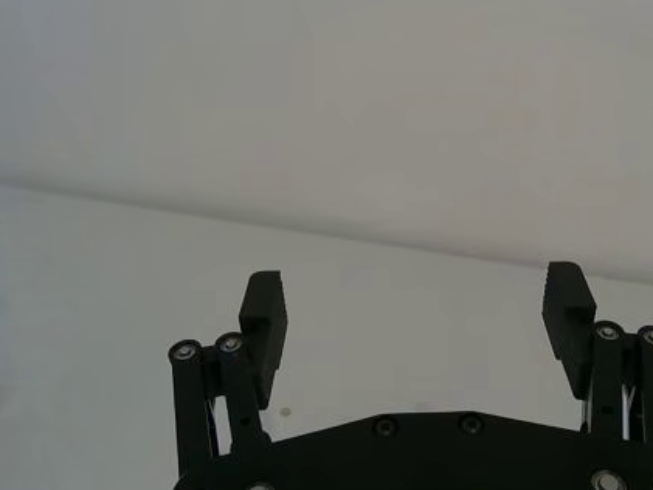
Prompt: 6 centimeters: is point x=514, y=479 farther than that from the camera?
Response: Yes.

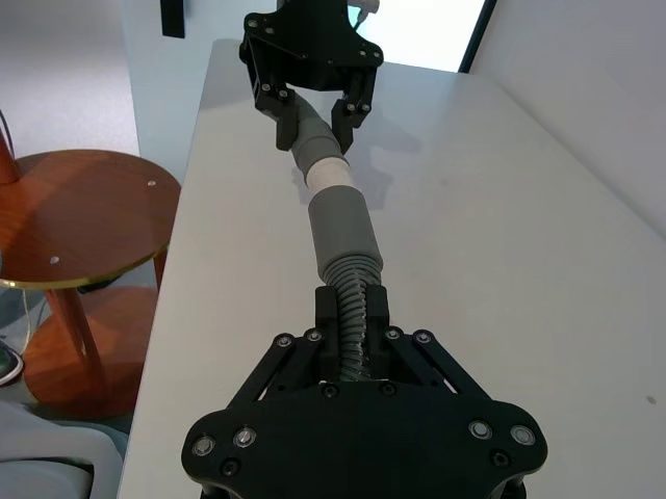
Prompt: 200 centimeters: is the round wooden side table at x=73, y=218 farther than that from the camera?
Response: No.

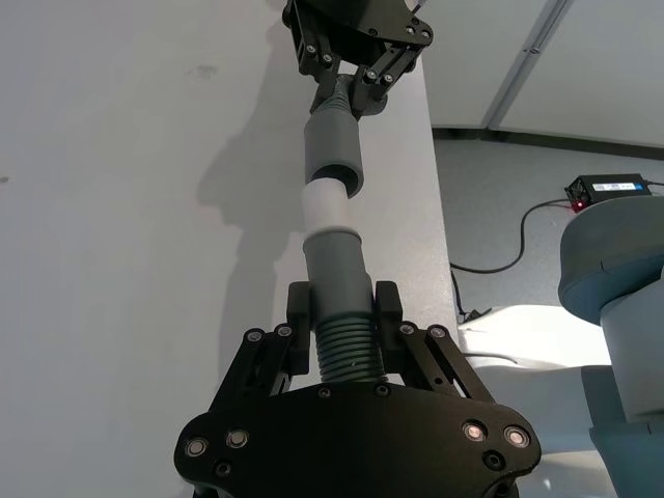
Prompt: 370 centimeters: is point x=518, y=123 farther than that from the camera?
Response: No.

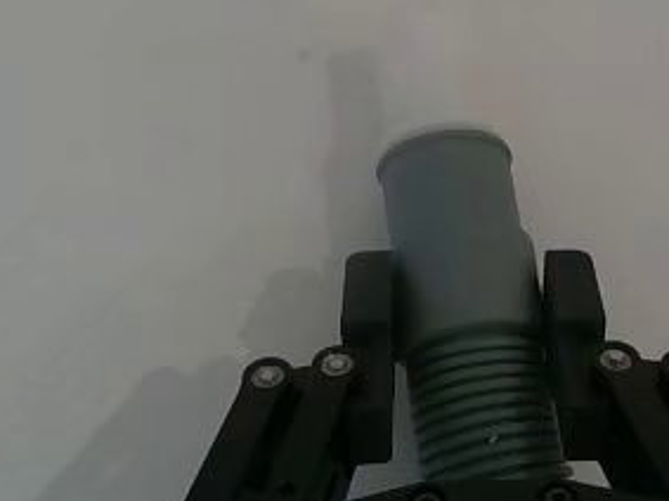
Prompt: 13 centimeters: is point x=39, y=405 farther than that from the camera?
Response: Yes.

